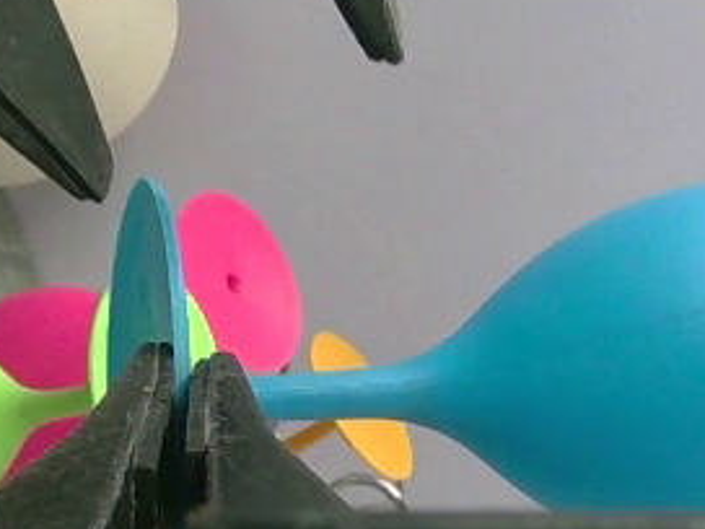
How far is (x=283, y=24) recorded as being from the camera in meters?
0.805

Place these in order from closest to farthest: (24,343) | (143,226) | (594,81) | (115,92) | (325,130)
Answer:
(143,226) → (24,343) → (115,92) → (594,81) → (325,130)

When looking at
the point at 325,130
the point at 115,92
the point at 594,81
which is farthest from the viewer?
the point at 325,130

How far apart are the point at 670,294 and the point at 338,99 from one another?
64.2 cm

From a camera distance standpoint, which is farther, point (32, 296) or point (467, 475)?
point (467, 475)

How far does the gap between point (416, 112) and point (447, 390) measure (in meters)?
0.619

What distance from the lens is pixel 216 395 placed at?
12.1 centimetres

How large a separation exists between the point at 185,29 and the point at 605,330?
70.3 centimetres

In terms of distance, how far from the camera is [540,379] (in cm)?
18.4

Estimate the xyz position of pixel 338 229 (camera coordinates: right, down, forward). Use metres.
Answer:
(-0.013, -0.028, 0.820)

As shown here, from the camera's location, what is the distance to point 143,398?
11.9cm

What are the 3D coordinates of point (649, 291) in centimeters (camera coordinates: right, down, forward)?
(5.0, 0.5, 18.2)

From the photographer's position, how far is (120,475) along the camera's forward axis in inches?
3.70

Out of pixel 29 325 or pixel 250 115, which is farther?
pixel 250 115

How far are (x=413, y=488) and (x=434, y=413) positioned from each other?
65.8cm

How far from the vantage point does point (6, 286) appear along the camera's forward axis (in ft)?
2.735

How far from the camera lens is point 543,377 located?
0.184 meters

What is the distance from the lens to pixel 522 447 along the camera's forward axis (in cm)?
18.8

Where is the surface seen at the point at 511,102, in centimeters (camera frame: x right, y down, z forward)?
(11.6, -12.0, 77.1)

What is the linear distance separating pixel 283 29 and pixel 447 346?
64.8cm

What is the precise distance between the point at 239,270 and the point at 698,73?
0.456 m

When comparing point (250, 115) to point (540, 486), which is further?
point (250, 115)

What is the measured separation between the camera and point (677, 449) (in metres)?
0.179
